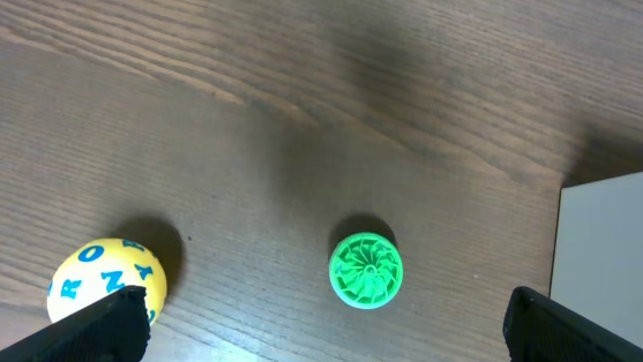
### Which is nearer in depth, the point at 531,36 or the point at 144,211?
The point at 144,211 is nearer.

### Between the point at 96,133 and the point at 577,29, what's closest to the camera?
The point at 96,133, I think.

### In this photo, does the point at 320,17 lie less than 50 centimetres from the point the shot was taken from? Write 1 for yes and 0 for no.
1

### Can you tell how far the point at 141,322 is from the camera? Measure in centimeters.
It's 9.4 centimetres away.

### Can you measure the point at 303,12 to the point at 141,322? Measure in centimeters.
roughly 29.0 centimetres

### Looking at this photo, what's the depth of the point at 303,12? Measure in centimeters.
Approximately 31.9 centimetres.

